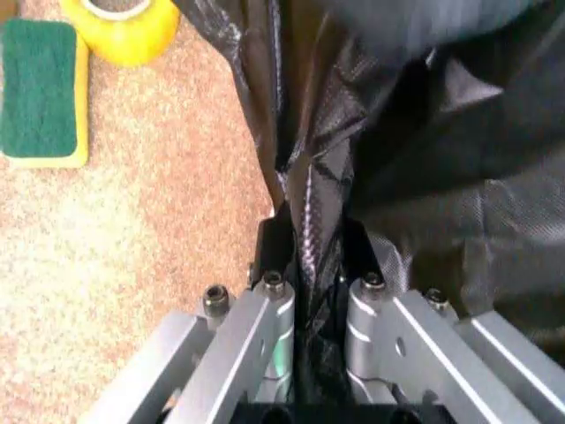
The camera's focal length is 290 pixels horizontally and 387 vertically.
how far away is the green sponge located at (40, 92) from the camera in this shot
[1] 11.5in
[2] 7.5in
1
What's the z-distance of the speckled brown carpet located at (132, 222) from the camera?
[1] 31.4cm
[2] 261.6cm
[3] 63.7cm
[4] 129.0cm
1
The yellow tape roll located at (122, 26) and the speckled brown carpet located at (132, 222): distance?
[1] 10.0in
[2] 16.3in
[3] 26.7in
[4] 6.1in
4
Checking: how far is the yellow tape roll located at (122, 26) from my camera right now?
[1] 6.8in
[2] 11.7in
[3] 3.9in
2
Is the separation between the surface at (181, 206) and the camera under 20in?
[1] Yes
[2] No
1
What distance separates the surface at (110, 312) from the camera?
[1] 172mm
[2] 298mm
2
